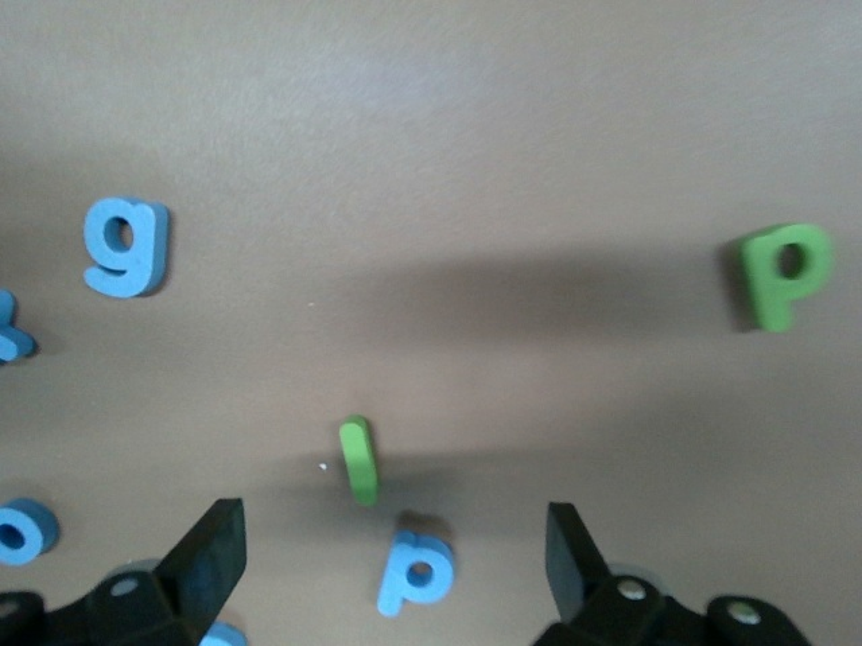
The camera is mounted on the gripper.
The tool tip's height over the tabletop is 3.1 centimetres.
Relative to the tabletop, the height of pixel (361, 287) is 0.0 centimetres.
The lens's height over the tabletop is 17.7 centimetres.
